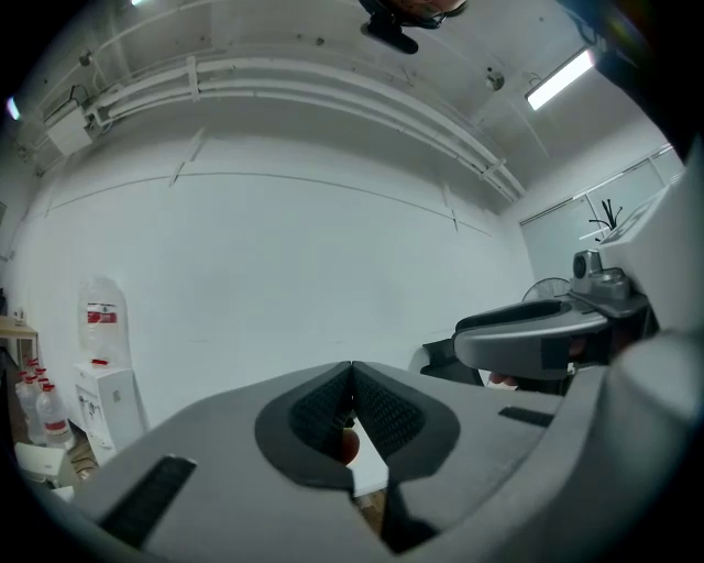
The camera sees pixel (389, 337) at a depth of 1.03 m.
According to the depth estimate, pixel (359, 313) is 1.00 m from the camera.
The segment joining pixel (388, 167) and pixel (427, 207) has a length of 0.56 m.
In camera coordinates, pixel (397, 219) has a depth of 1.31 m.
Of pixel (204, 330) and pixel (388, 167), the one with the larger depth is pixel (388, 167).
